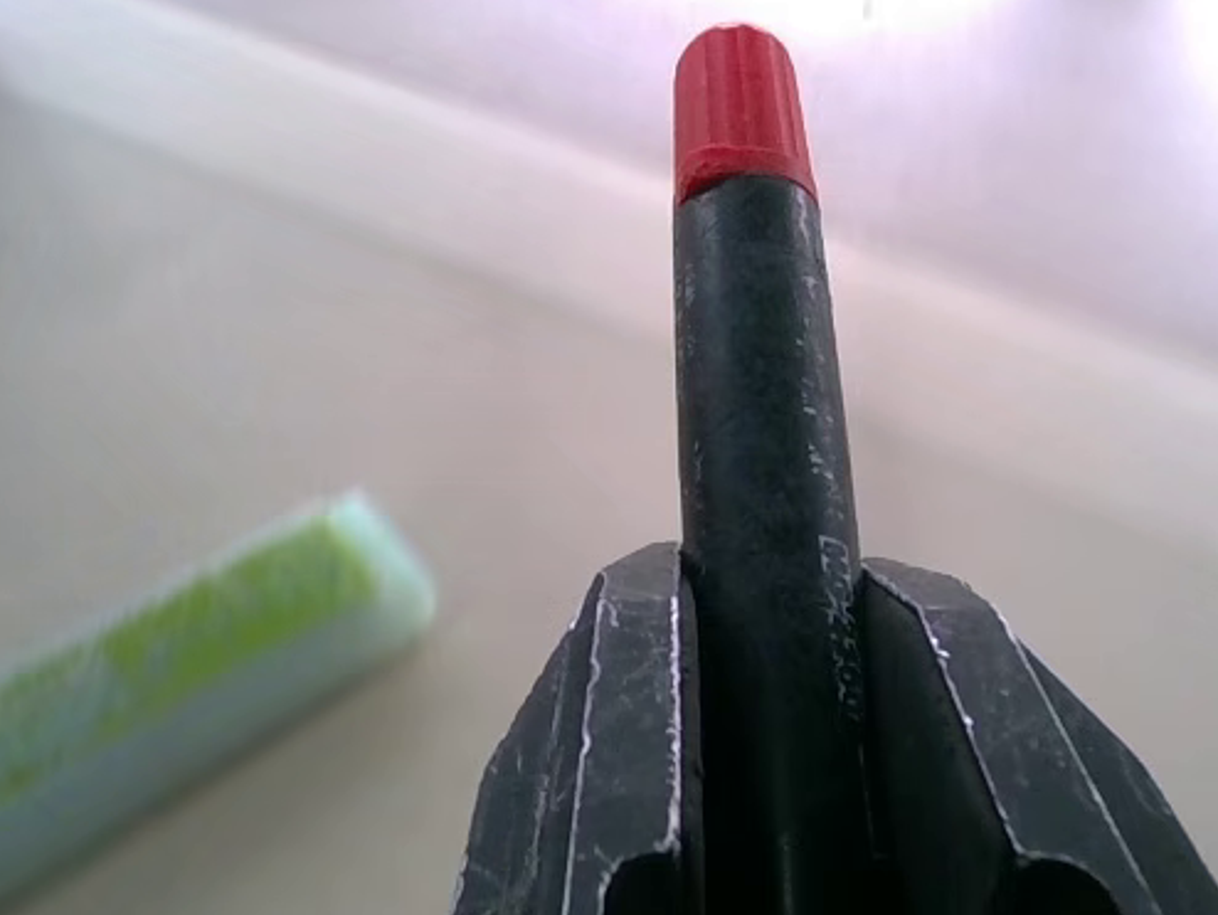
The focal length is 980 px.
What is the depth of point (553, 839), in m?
0.057
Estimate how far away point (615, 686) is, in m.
0.067
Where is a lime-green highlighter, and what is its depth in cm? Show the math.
Position in the image: (50, 753)
Endpoints: (86, 629), (184, 782)
Span in the image = sqrt((184 - 86)**2 + (782 - 629)**2) = 182 px
Real span ~ 2.6 cm
Depth = focal length * real span / span in the image = 980 * 2.6 / 182 = 14.0 cm
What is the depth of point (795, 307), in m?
0.102
